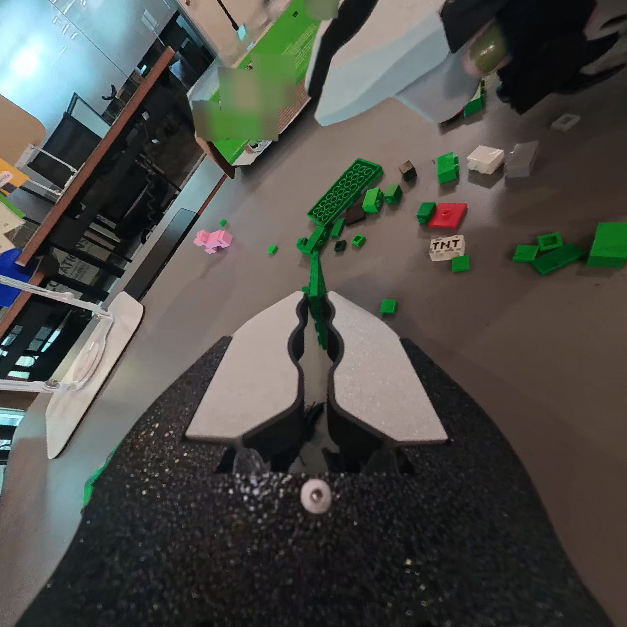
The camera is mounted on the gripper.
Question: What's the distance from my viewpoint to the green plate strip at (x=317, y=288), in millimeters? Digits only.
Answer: 127

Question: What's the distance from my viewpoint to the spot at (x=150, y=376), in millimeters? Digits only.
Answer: 287

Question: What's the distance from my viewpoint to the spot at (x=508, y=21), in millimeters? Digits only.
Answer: 87

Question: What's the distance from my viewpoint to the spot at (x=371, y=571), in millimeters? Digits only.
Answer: 41

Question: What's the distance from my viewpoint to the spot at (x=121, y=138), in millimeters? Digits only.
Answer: 1271

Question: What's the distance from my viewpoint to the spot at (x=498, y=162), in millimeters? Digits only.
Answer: 150

